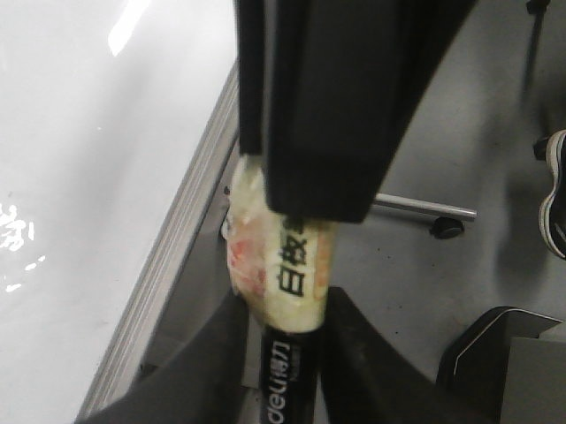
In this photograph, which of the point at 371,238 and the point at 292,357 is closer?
the point at 292,357

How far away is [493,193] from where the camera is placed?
1.136m

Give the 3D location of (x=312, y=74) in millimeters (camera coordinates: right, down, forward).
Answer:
(6, -23, 84)

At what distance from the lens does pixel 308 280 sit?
3.69 inches

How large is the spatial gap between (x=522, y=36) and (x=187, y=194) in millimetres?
1426

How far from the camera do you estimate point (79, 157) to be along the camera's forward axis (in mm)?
209

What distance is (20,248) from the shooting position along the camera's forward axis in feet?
0.628

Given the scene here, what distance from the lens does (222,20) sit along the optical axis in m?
0.267

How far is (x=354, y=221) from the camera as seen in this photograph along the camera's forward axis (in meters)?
0.099

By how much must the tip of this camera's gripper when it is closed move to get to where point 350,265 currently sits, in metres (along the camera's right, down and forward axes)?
(0.172, 0.149, 0.999)

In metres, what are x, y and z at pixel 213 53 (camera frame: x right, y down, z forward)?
(-0.042, -0.084, 0.260)

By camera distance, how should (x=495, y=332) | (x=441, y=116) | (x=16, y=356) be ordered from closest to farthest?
(x=16, y=356), (x=495, y=332), (x=441, y=116)

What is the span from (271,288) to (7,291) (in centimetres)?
14.7

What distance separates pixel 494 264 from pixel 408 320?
0.820ft

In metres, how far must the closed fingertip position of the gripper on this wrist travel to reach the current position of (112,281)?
0.128

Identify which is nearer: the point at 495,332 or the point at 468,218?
the point at 495,332

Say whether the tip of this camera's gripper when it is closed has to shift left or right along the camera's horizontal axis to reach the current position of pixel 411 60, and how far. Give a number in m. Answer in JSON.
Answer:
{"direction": "right", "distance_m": 0.025}

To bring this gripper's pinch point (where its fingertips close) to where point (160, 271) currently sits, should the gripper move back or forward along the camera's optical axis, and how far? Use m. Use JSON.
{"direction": "forward", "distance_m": 0.109}

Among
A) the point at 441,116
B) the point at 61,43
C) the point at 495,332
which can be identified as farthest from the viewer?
the point at 441,116

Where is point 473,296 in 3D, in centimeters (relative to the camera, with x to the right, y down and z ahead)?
(44.5, 23.9, 102.8)

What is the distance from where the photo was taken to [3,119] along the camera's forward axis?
19.2 centimetres

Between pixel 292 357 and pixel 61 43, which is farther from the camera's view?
pixel 61 43

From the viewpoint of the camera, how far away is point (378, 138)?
8.9cm

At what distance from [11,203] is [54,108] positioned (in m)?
0.048

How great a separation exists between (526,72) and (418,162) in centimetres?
43.1

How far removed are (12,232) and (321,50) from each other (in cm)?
17.0

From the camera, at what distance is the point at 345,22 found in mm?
79
